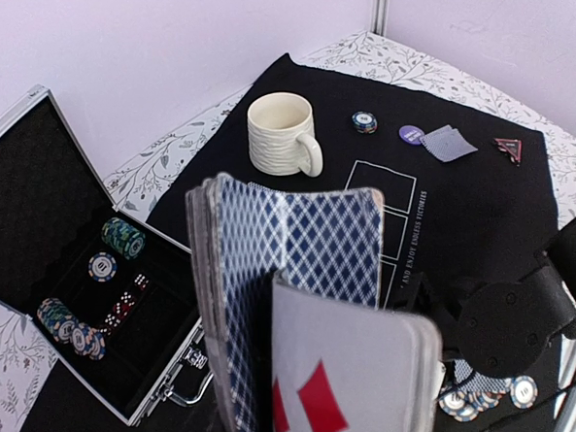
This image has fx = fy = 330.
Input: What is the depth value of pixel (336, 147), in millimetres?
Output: 512 millimetres.
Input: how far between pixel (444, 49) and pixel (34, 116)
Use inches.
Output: 34.3 inches.
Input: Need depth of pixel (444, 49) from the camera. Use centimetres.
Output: 71.9 centimetres.
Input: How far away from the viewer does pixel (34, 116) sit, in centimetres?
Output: 25.1 centimetres.
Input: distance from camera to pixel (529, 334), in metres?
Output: 0.140 metres.
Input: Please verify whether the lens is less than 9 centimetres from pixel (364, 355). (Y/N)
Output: Y.
